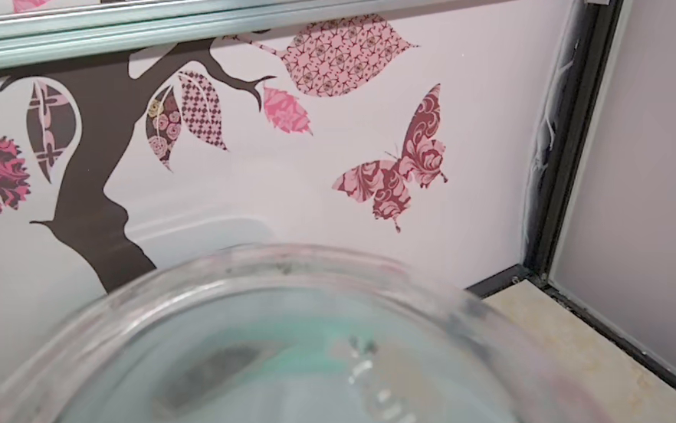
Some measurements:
Query: Which of the spot at pixel (667, 217) and the spot at pixel (8, 204) is at the front, depth-wise?
Result: the spot at pixel (8, 204)
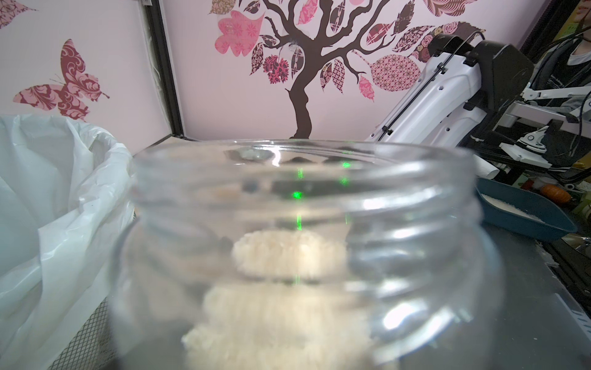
Query: Which of the spot at pixel (153, 103) and the spot at pixel (106, 102) is at the front, depth-wise?
Result: the spot at pixel (106, 102)
